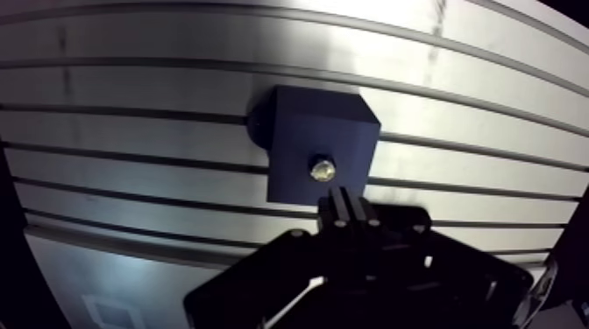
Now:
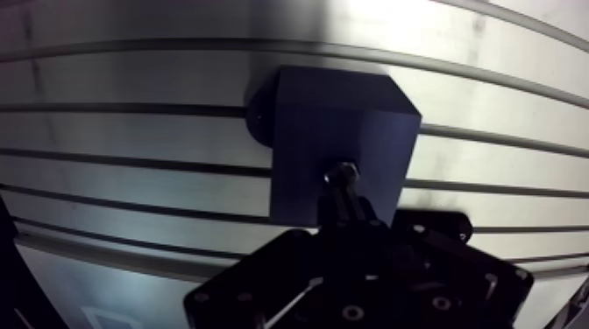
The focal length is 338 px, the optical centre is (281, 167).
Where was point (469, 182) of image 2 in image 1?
[426, 181]
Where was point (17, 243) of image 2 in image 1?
[26, 233]
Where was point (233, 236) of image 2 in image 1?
[228, 225]
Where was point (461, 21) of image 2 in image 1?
[418, 52]
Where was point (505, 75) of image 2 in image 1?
[455, 94]
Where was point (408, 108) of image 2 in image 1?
[371, 119]
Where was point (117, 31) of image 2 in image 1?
[144, 49]
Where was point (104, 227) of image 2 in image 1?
[114, 217]
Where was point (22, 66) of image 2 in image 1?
[52, 71]
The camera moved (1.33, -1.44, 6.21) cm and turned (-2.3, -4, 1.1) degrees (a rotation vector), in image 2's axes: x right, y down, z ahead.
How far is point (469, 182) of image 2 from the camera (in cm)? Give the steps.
In image 1: (426, 181)
Lens distortion: too large to triangulate
Depth ≈ 25.9 cm
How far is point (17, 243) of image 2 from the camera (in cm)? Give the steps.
In image 1: (26, 233)
Lens distortion: too large to triangulate
Depth ≈ 32.6 cm
